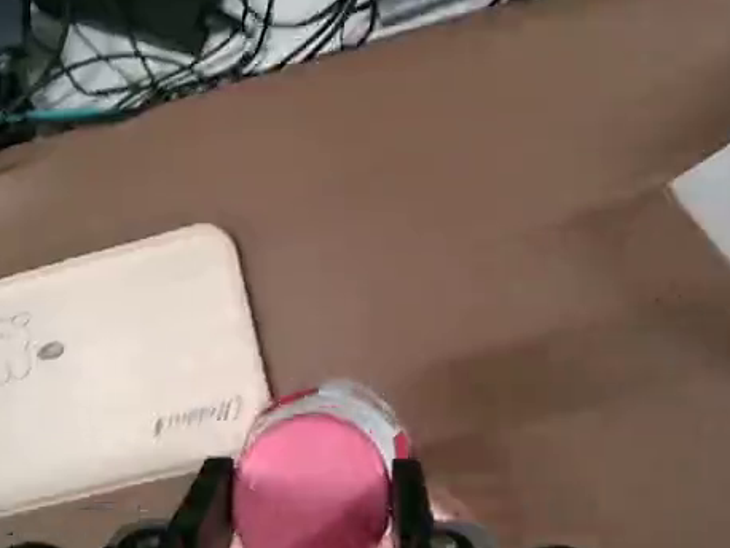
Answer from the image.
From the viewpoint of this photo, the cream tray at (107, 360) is 58.0 centimeters away.
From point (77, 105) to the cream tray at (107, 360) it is 26.1 centimeters.
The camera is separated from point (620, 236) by 56.7 centimeters.
